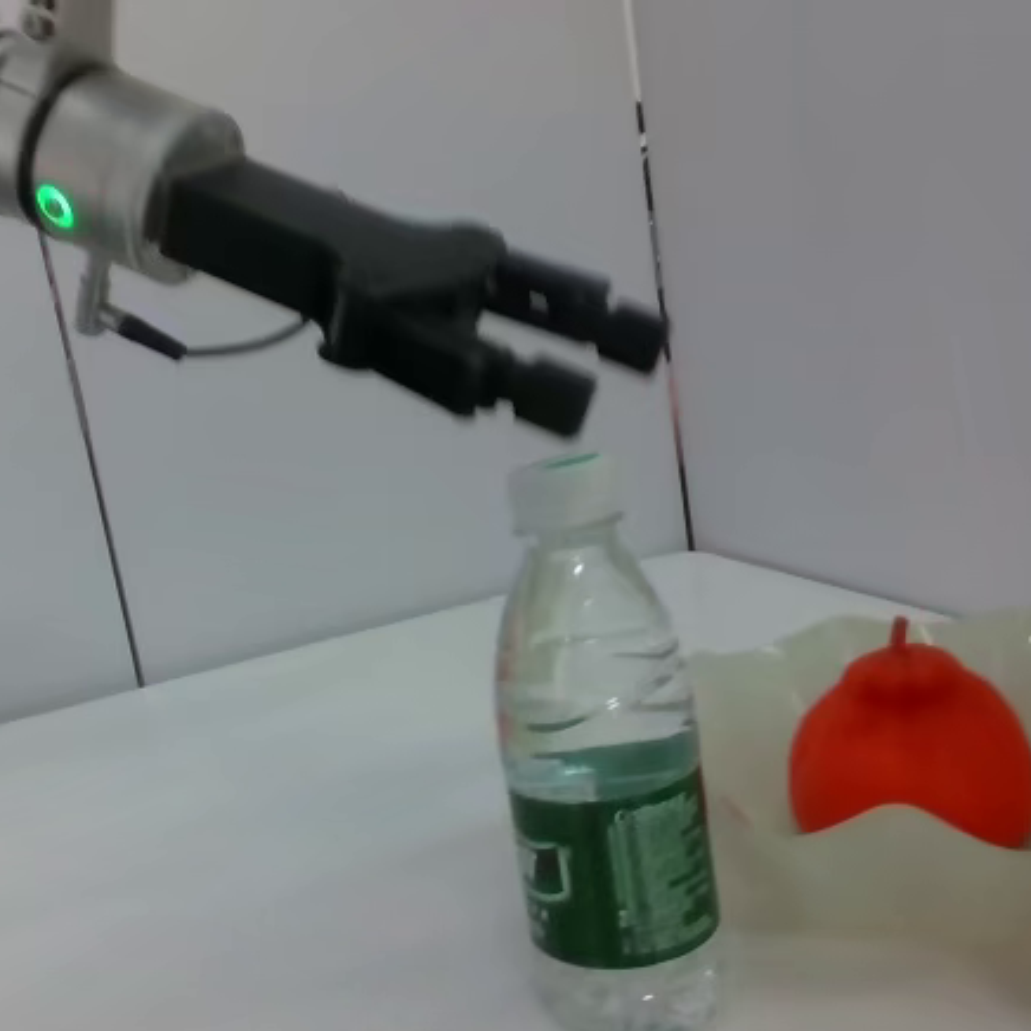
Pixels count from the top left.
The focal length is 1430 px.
The span of the cap at (556, 495) along its longest direction is 30 millimeters.
The photo places the bottle at (592, 684) at a depth of 412 millimeters.
The width of the cap at (556, 495) is 20 millimeters.
The distance separating the cap at (556, 495) and the bottle at (592, 684) is roughly 55 millimeters.
